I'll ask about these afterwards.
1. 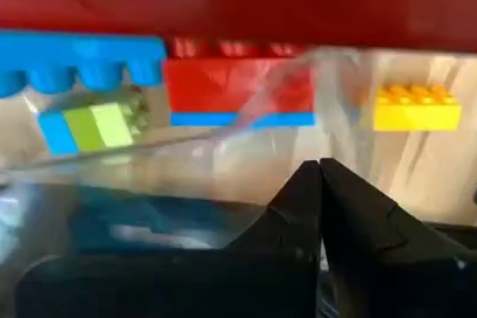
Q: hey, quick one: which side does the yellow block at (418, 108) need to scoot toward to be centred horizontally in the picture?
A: left
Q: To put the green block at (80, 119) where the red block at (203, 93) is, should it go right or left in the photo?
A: right
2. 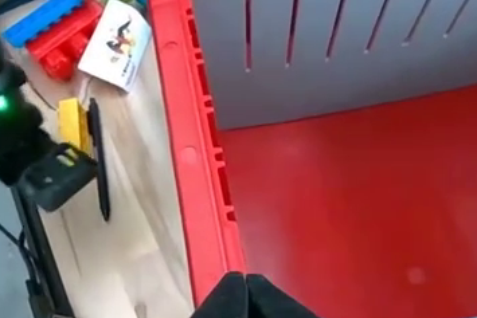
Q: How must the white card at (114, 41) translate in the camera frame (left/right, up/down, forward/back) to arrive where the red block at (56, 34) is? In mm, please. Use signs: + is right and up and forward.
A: -60, 9, 3
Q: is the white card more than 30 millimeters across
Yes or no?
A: Yes.
